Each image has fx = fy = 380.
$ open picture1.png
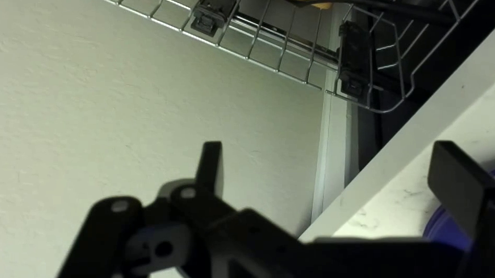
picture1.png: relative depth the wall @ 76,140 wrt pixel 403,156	8.0 in.
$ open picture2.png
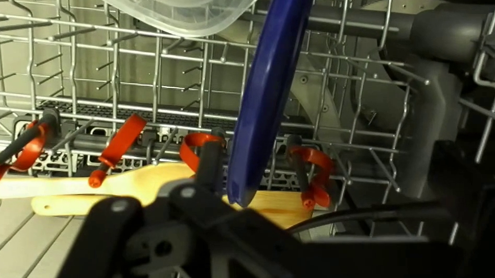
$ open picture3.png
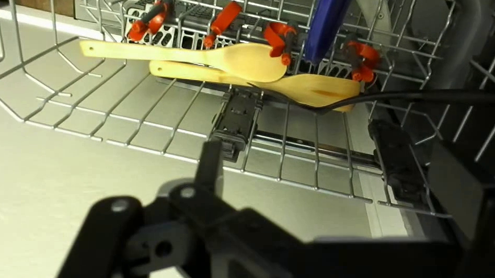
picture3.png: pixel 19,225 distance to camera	17.9 in.
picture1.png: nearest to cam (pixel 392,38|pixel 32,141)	Pixel 32,141.
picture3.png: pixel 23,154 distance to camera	21.6 in.
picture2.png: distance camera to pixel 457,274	3.1 in.
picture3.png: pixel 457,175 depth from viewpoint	5.4 in.
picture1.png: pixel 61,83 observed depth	20.2 in.
